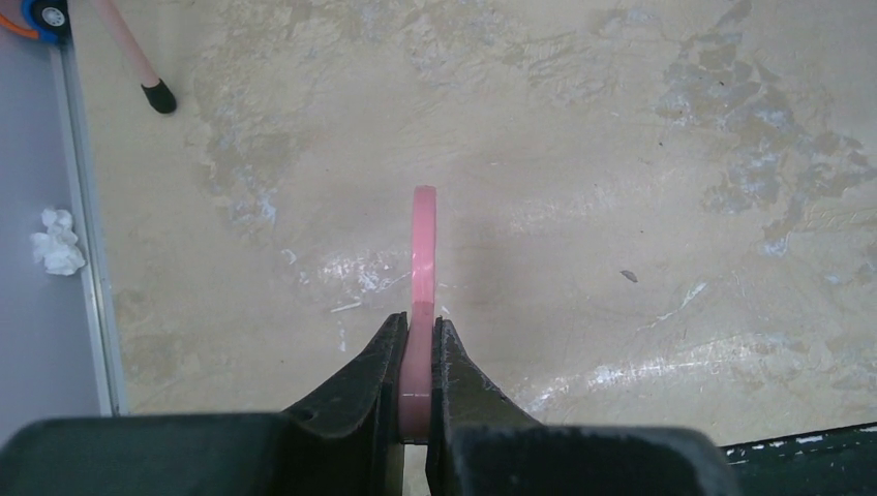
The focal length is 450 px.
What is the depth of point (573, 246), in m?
0.35
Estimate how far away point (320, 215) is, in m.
0.37
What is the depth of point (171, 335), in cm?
37.8
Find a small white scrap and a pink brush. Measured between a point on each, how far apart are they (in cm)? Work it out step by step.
Small white scrap: pixel (56, 252), depth ≈ 39.3 cm
Pink brush: pixel (159, 95), depth ≈ 37.0 cm
Difference across the image ≈ 17.1 cm
Depth difference = 39.3 - 37.0 = 2.3 cm
Straight-line distance = √(difference across the image² + depth difference²) = √(17.1² + 2.3²) = 17.3 cm
